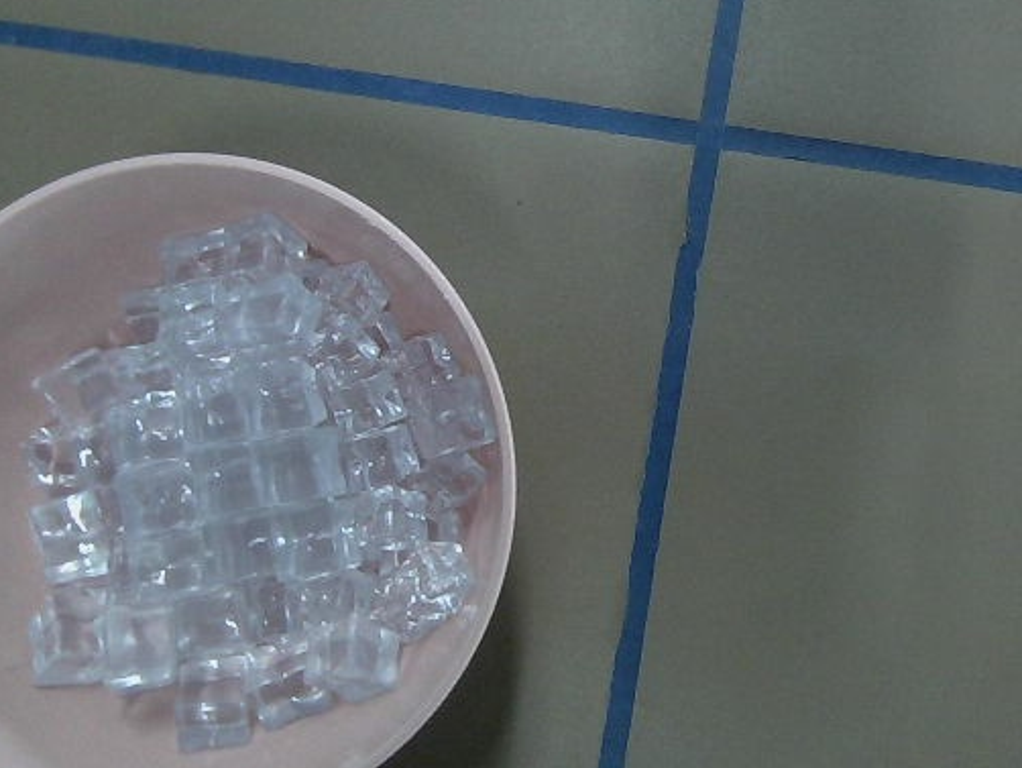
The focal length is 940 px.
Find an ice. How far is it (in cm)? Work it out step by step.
Position in the image: (212, 714)
Endpoints: (209, 658), (215, 747)
Span in the image = √((215 - 209)² + (747 - 658)²) = 89 px
Actual span ≈ 2.9 cm
Distance = focal length · actual span / span in the image = 940 · 2.9 / 89 = 30.6 cm
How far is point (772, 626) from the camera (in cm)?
36.9
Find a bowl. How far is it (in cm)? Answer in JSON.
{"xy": [90, 754], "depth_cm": 30.0}
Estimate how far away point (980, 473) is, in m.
0.371
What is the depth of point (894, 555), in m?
0.370
